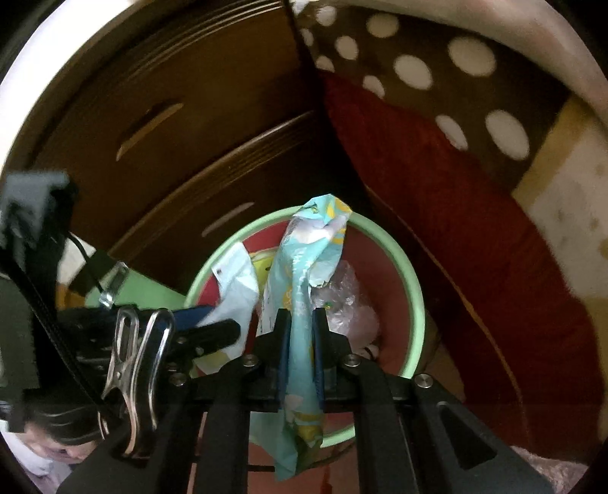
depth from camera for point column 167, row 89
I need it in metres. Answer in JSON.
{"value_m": 0.155}
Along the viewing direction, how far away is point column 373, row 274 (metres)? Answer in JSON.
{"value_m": 0.230}
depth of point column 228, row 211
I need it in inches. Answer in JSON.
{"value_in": 12.8}
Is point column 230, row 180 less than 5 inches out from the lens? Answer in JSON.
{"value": false}
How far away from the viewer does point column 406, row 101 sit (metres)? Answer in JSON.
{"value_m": 0.125}
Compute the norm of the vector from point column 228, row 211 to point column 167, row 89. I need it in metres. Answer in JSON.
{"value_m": 0.197}
